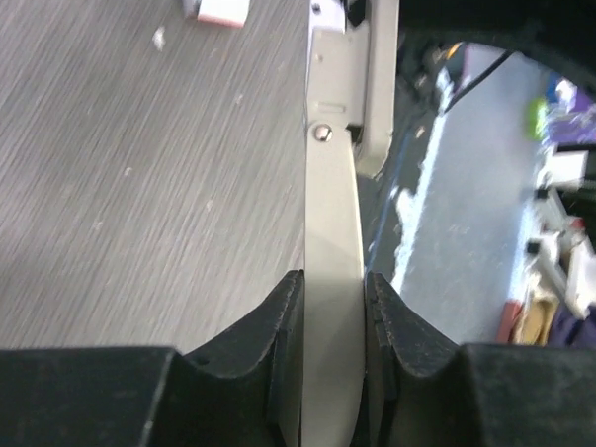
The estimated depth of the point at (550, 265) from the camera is 77.8 cm.
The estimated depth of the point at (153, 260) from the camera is 26.6 cm.
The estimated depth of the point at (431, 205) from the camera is 49.5 cm.
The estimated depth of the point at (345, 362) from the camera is 12.2 cm.
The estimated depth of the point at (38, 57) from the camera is 22.2 cm.
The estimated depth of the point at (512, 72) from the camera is 67.4 cm.
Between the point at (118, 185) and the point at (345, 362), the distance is 18.3 cm.
